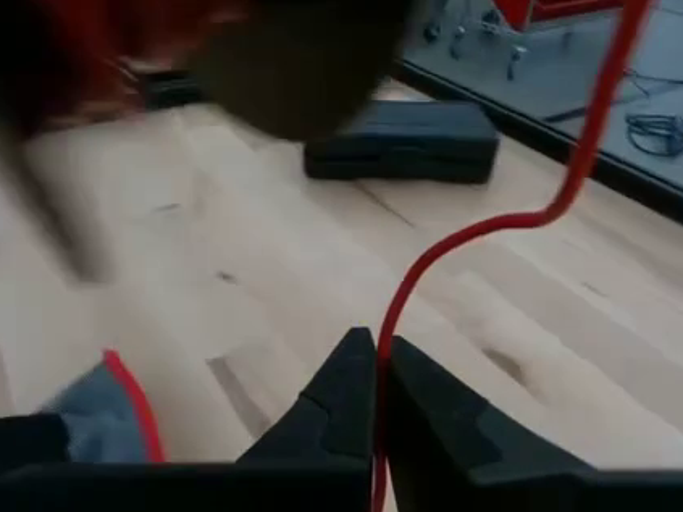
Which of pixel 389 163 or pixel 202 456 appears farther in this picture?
pixel 389 163

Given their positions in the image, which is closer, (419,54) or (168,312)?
(168,312)

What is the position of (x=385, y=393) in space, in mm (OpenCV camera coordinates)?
(7, 24, 89)

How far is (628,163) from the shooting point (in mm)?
431

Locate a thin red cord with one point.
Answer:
(485, 228)

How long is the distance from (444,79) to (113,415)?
1.577 feet

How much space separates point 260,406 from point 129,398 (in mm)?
62

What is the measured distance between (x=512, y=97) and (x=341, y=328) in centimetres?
263.0

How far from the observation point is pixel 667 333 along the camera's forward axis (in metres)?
0.307

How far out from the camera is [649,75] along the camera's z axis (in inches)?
117.12

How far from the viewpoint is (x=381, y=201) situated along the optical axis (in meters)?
0.404

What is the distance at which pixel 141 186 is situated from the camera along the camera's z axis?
0.404 meters

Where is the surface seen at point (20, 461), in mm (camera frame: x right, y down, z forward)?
(-131, 83, 206)

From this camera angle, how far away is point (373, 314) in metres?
0.308

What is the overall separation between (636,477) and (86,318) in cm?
30.6

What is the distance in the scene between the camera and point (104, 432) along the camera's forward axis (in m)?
0.214

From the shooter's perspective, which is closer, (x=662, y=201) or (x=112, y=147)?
(x=662, y=201)

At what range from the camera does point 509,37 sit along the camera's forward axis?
3.039 m
